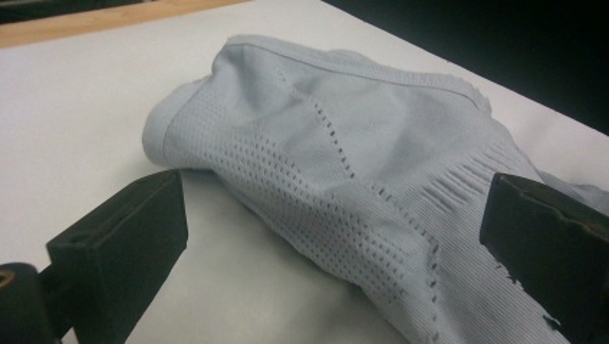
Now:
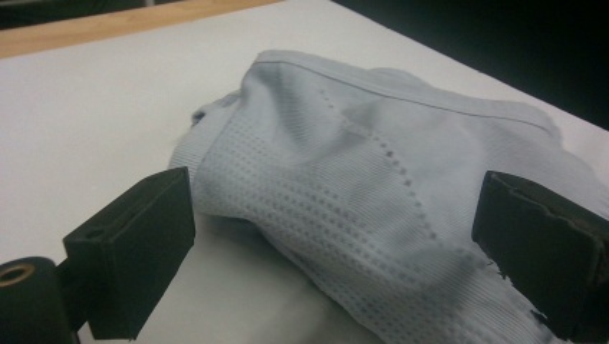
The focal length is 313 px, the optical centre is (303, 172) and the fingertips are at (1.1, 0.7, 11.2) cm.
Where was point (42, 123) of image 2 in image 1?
[42, 102]
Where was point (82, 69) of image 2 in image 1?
[78, 56]
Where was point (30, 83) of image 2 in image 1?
[31, 69]
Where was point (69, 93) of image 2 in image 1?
[66, 77]
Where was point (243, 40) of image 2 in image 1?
[226, 31]
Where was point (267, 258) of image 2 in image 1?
[226, 205]
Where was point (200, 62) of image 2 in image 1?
[185, 50]
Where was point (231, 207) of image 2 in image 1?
[193, 155]
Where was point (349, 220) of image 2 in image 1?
[283, 161]
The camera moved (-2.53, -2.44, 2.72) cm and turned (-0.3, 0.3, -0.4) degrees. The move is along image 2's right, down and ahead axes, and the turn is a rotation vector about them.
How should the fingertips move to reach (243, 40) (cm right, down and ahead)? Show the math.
Match in image 1: (226, 31)
Lens distortion: small
With the camera's turn undone = (226, 31) rotated by (0.3, -0.3, 0.4) degrees = (225, 28)
Parallax in x = 225 - 243 = -18 px
Pixels from centre = 225 - 303 = -78 px
Depth = (focal length * move right - pixels from centre * move ahead) / parallax = (313 * (-2.53) - (-78) * 2.72) / (-18) = (-791.89 - (-212.16)) / (-18) = -579.73 / (-18) = 32.2 cm
Right of the camera = (x - centre x) * depth / focal length = (243 - 303) * 32.2 / 313 = -6.2 cm
Down from the camera = (y - centre y) * depth / focal length = (40 - 172) * 32.2 / 313 = -13.6 cm
From the fingertips = (right, down, depth) - fingertips = (-6.2, -13.6, 32.2) - (1.1, 0.7, 11.2) = (-7.3, -14.3, 21.0) cm
If I closed now, would that point be between the fingertips? no
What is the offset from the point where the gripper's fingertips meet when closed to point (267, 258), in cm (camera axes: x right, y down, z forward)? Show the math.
Match in image 1: (226, 205)
Lens distortion: small
With the camera's turn undone = (226, 205) rotated by (0.3, -0.3, 0.4) degrees = (224, 203)
Parallax in y = 203 - 258 = -55 px
Pixels from centre = 203 - 172 = 31 px
Depth = (focal length * move down - pixels from centre * move ahead) / parallax = (313 * (-2.44) - 31 * 2.72) / (-55) = (-763.72 - 84.32) / (-55) = -848.04 / (-55) = 15.4 cm
Right of the camera = (x - centre x) * depth / focal length = (267 - 303) * 15.4 / 313 = -1.8 cm
Down from the camera = (y - centre y) * depth / focal length = (258 - 172) * 15.4 / 313 = 4.2 cm
From the fingertips = (right, down, depth) - fingertips = (-1.8, 4.2, 15.4) - (1.1, 0.7, 11.2) = (-2.9, 3.5, 4.2) cm
If I closed now, would that point be between the fingertips? no
